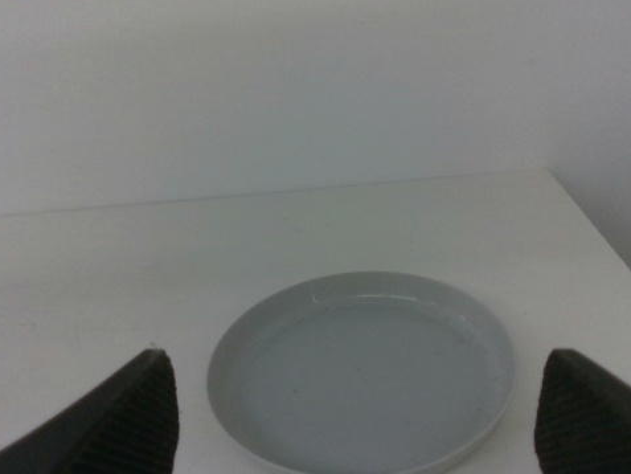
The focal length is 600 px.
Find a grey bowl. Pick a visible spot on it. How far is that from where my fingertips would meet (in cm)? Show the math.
Where the fingertips would meet: pixel (359, 394), depth ≈ 11.9 cm
Grey bowl: pixel (363, 371), depth ≈ 37.6 cm
Ahead = object depth - fingertip depth = 37.6 - 11.9 = 25.7 cm
Right of the fingertips ≈ 1.7 cm
Down from the fingertips ≈ 5.4 cm
Total distance = √(ahead² + right² + down²) = √(25.7² + 1.7² + 5.4²) = 26.3 cm
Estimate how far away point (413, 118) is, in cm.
61.2
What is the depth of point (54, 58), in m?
0.59
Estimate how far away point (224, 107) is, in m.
0.61
